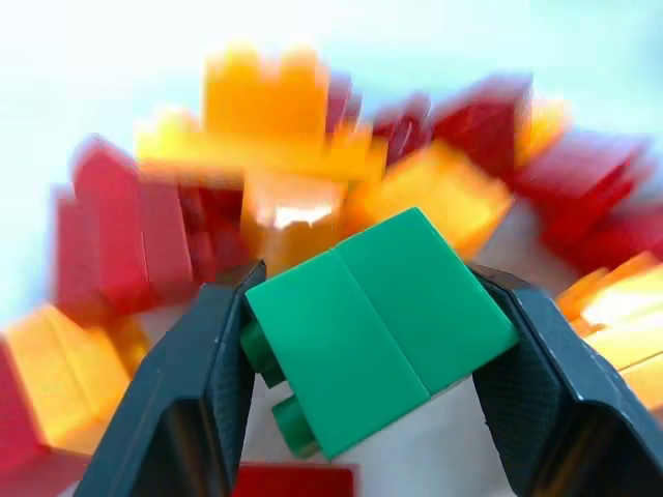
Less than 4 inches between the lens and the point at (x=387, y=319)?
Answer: Yes.
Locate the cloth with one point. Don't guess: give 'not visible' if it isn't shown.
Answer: not visible
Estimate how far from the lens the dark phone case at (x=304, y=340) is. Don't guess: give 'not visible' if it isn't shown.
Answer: not visible
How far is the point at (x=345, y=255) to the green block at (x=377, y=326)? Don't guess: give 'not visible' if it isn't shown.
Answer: 0.6 inches.
